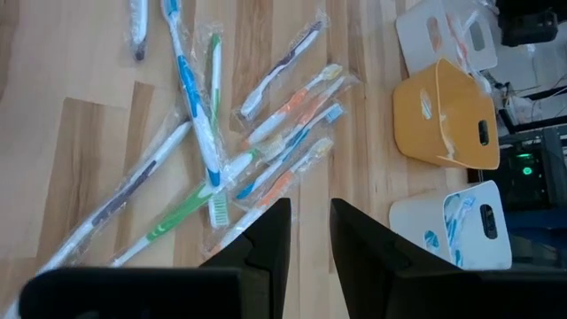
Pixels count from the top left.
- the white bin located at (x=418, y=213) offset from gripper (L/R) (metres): 0.165 to the right
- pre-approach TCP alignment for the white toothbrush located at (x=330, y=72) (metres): 0.047 to the right / 0.032 up
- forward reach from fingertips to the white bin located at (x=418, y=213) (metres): 0.231
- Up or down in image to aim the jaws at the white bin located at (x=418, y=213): down
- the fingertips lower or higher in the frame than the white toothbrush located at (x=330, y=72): lower
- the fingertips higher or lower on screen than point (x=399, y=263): higher
